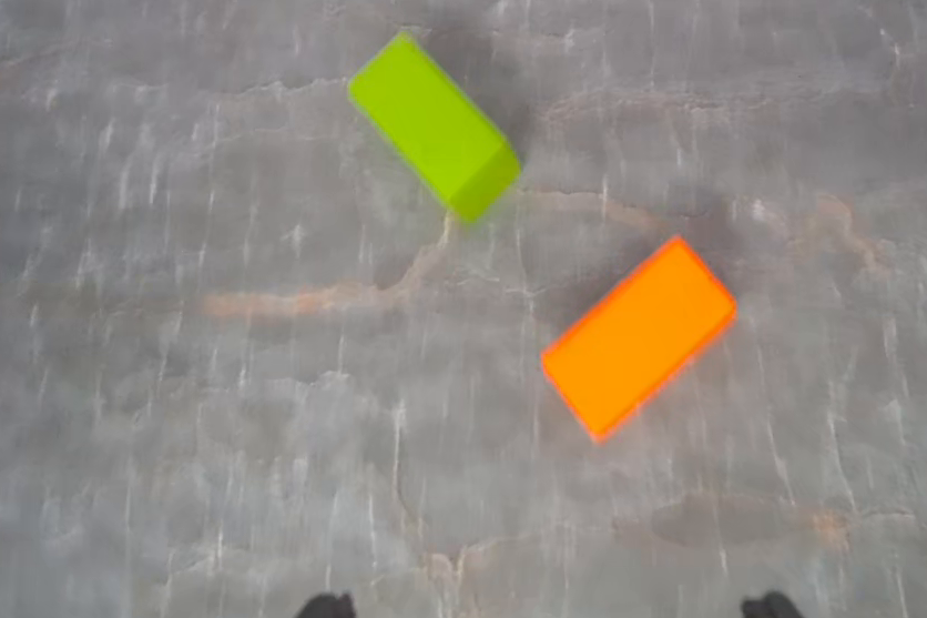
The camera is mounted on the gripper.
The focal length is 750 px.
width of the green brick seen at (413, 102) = 3 centimetres
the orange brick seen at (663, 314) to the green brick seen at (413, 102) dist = 11 centimetres
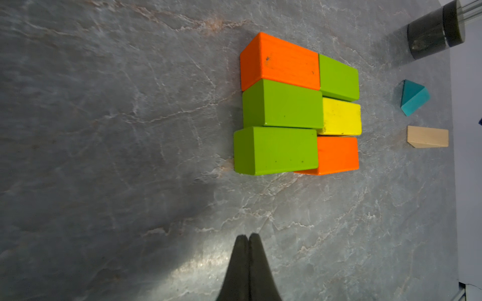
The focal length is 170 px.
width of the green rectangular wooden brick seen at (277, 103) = 3 centimetres
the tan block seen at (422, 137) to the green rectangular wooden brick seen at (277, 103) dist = 34 centimetres
